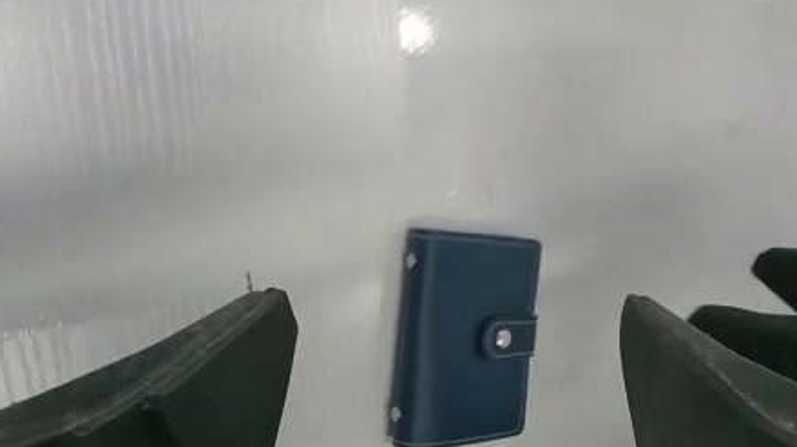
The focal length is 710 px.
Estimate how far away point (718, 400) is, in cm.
8.9
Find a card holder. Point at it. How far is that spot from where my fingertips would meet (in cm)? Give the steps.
Where the fingertips would meet: at (453, 303), depth ≈ 15.0 cm
Card holder: at (464, 346), depth ≈ 34.4 cm
Forward = object depth − fingertip depth = 34.4 − 15.0 = 19.4 cm
Right of the fingertips ≈ -0.1 cm
Down from the fingertips ≈ 4.2 cm
Distance = √(forward² + right² + down²) = √(19.4² + (-0.1)² + 4.2²) = 19.8 cm
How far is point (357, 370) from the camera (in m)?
0.326
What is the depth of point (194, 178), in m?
0.270
